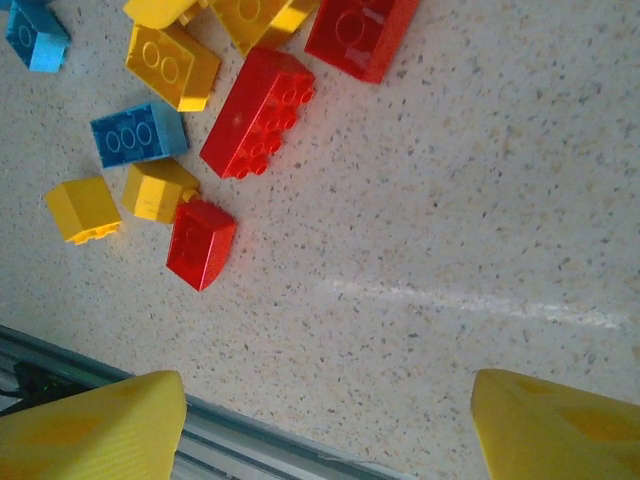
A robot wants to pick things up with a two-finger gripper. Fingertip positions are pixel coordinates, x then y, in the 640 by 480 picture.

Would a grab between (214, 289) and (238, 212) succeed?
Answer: Yes

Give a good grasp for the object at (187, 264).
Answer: [[211, 183], [216, 293]]

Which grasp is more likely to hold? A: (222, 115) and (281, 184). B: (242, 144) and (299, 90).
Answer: A

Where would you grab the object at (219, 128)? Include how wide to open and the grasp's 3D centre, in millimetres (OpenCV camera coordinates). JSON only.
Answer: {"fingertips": [[222, 81], [325, 149]], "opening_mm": 72, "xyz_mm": [-26, -68, 204]}

